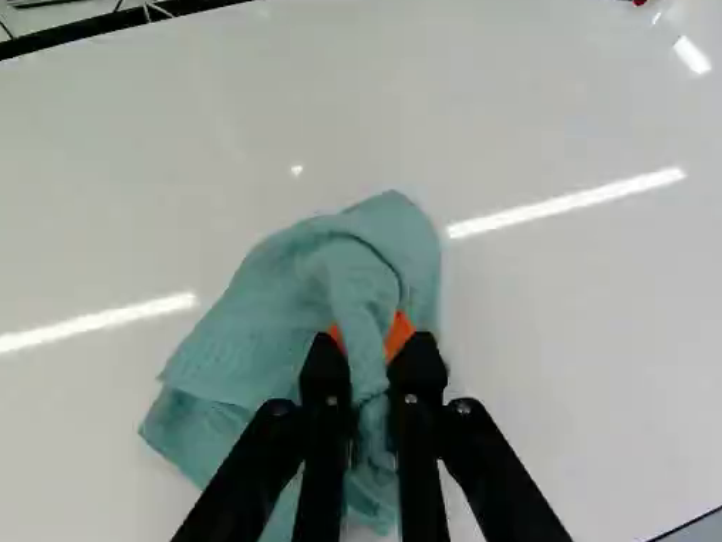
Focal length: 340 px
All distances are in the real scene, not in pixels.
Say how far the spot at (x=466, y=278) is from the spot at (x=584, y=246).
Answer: 10.1 cm
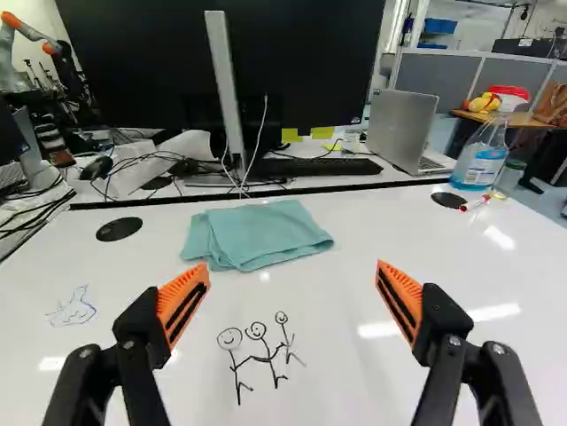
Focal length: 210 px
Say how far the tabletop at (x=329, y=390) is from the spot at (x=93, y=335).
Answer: 31.5 cm
